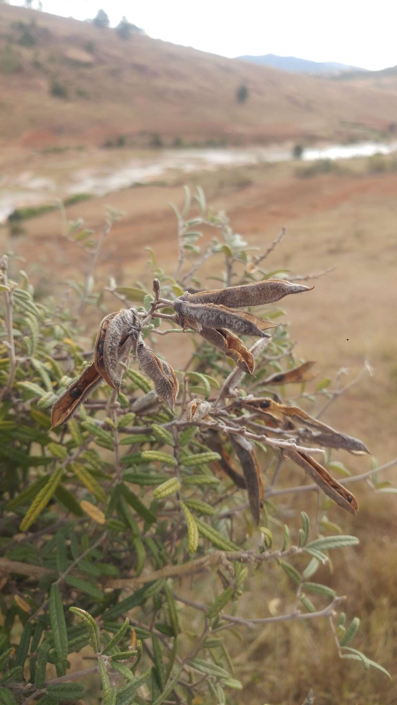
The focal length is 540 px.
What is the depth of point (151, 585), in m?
0.243
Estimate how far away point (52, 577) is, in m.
0.243
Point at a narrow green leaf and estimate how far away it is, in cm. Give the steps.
Location: (58, 623)
Edge pixels: (53, 583), (63, 674)
Size in the image = √((63 - 53)² + (674 - 583)²) = 92 px
Physical size ≈ 3.7 cm
Depth = focal length × physical size / size in the image = 540 × 3.7 / 92 = 21.7 cm
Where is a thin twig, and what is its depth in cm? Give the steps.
Location: (201, 565)
Edge pixels: (105, 584), (302, 548)
Size in the image = √((302 - 105)² + (584 - 548)²) = 200 px
Physical size ≈ 8.5 cm
Depth = focal length × physical size / size in the image = 540 × 8.5 / 200 = 22.9 cm
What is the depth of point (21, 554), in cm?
24.1
